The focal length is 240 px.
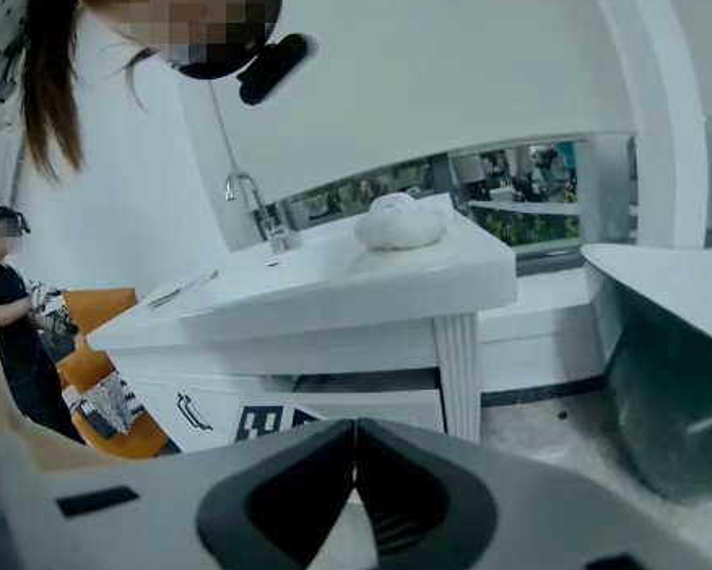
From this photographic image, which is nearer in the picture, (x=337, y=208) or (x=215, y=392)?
(x=215, y=392)

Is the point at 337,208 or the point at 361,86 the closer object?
the point at 361,86

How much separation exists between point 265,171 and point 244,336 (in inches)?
32.13

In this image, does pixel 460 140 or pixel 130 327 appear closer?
pixel 130 327

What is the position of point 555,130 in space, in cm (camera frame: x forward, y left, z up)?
(59.8, -65.3, 51.6)

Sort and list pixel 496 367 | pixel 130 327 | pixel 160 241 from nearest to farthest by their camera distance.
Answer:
pixel 130 327, pixel 496 367, pixel 160 241

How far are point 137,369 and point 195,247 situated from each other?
1.762ft

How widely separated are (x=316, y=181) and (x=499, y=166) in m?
1.110

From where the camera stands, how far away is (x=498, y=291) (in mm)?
197

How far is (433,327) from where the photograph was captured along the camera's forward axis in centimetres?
26.5

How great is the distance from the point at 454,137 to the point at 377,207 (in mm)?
499

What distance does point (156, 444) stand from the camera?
0.789 m

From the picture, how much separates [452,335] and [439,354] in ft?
0.105

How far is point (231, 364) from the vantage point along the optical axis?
0.378 meters

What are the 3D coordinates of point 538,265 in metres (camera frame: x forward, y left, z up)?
(0.887, -0.767, 0.087)

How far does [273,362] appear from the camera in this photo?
34.9cm

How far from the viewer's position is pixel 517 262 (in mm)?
933

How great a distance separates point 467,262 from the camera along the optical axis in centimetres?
19.9

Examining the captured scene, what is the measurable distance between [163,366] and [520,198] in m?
1.767

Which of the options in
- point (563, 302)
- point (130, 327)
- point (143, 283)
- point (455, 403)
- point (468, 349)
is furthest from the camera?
point (143, 283)

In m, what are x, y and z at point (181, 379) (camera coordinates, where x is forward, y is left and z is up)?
(0.453, 0.388, -0.206)

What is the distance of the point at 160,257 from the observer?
95.8 cm

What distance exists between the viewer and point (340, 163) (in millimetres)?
816
